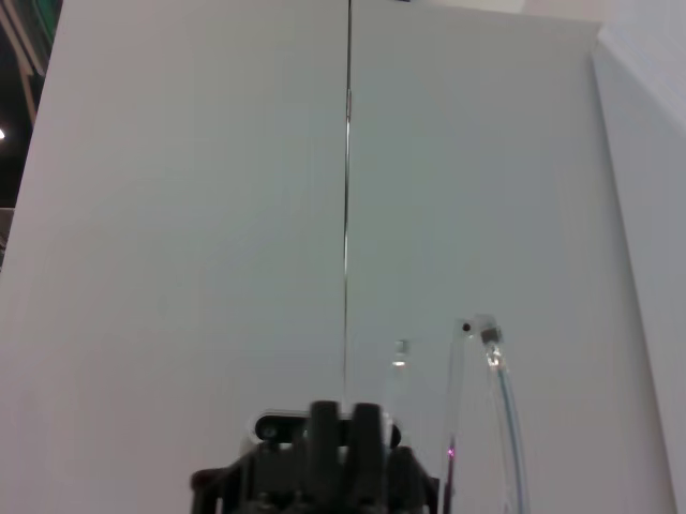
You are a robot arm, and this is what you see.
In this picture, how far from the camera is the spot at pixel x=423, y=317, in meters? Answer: About 0.773 m
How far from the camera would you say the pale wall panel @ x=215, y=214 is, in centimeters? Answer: About 77.8 cm
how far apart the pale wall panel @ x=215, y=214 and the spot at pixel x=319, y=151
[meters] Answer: About 0.154 m
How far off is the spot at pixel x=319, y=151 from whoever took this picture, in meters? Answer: About 0.820 m
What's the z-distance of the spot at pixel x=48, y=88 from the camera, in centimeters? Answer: About 80.3 cm
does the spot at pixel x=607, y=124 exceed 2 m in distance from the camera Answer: Nope
